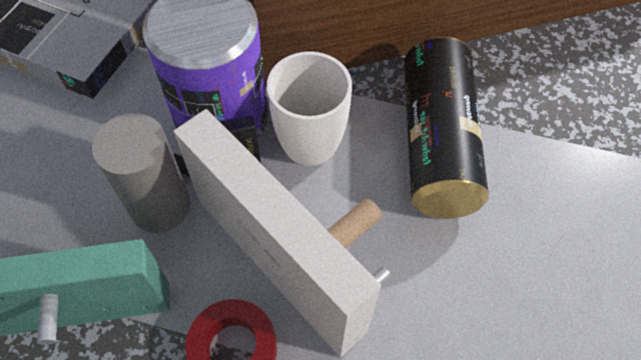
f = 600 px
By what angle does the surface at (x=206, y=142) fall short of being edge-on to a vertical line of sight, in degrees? 90°
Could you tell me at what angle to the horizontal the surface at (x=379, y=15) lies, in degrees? 90°
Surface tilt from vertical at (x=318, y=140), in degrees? 3°
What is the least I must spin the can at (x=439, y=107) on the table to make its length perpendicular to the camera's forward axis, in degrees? 88°
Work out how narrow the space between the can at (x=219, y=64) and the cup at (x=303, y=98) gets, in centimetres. 0.9 centimeters
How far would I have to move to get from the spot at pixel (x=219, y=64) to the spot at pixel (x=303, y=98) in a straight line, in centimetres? 10.1 centimeters
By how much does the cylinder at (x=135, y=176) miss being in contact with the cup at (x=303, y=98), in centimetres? 7.3 centimeters
